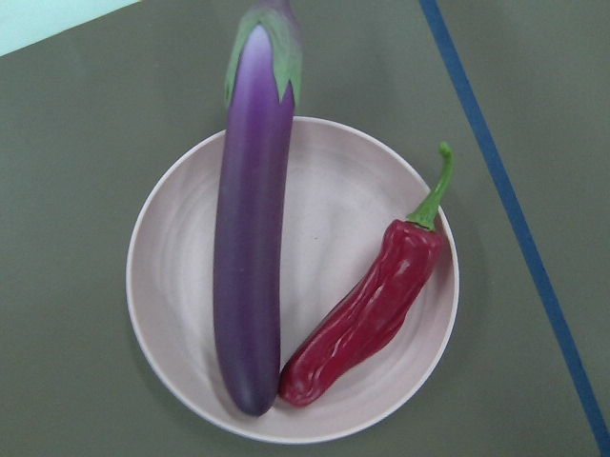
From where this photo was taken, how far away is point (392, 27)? 29.7 centimeters
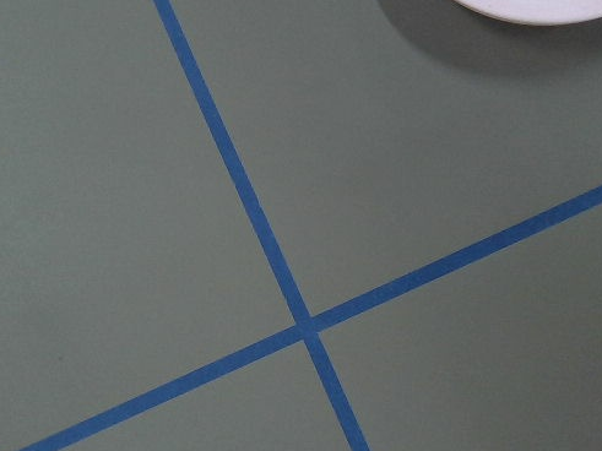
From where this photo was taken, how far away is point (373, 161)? 36.6 centimeters
